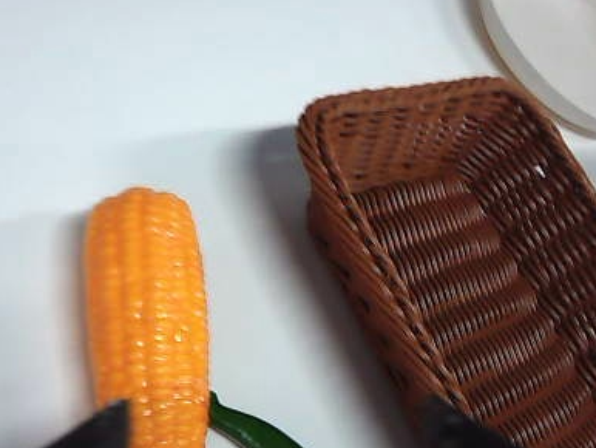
In this image, the depth of the corn at pixel [145, 349] is roughly 0.25 m.
The 3D distance between the corn at pixel [145, 349] and the white plate at pixel [567, 39] comes to 0.55 m.
From the viewpoint of this photo, the white plate at pixel [567, 39] is 0.66 m away.
The depth of the basket at pixel [528, 297] is 0.42 m.
From the lens, the spot at [396, 319] is about 0.30 m away.
